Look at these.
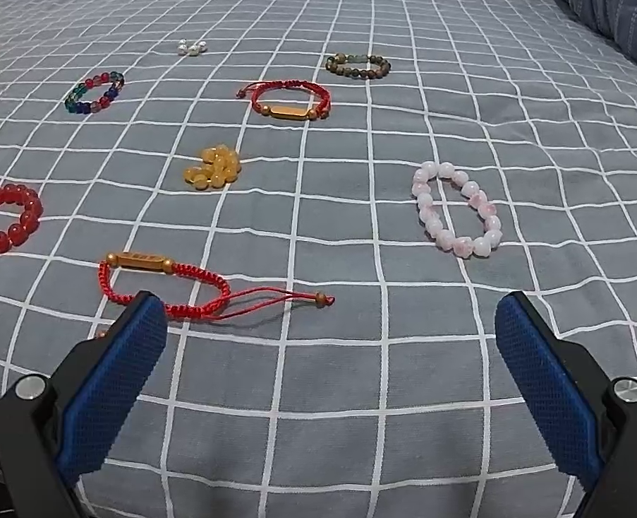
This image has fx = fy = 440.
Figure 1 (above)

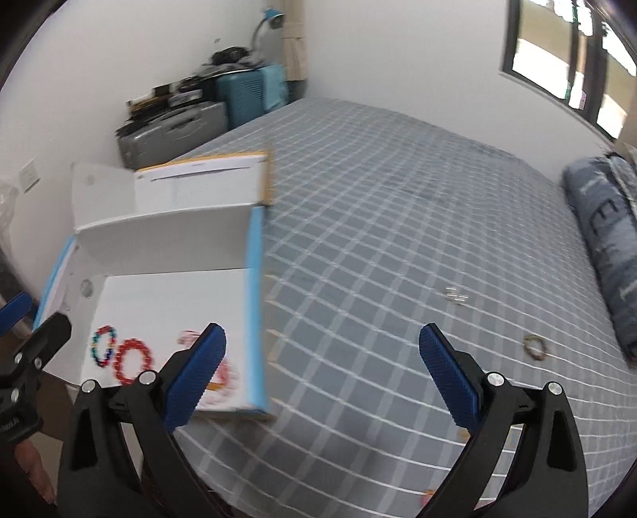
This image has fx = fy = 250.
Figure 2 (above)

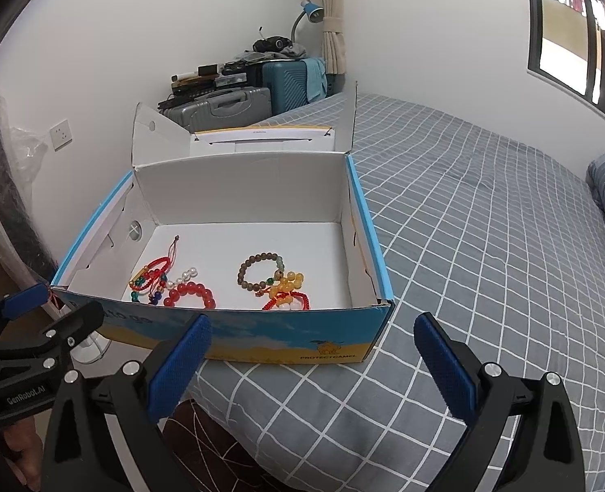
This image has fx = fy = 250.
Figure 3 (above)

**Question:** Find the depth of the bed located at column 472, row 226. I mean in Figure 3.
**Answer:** The photo places the bed located at column 472, row 226 at a depth of 409 mm.

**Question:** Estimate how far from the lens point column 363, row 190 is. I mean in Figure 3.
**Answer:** Measured from the camera, point column 363, row 190 is 488 mm away.

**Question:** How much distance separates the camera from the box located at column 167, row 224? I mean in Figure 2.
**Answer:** The distance from the camera to the box located at column 167, row 224 is 279 mm.

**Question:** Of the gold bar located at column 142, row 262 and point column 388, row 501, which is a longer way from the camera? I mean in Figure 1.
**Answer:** Out of the gold bar located at column 142, row 262 and point column 388, row 501, the one further from the camera is the gold bar located at column 142, row 262.

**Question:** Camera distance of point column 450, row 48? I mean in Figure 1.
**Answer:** Point column 450, row 48 sits 443 mm from the camera.

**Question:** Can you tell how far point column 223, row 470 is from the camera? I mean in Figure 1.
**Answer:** Along the camera's viewing axis, point column 223, row 470 is 175 mm out.

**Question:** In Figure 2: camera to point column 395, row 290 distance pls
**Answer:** In camera coordinates, point column 395, row 290 has a depth of 366 mm.

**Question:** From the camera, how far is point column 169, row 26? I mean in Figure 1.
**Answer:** Point column 169, row 26 lies at roughly 482 mm from the camera.

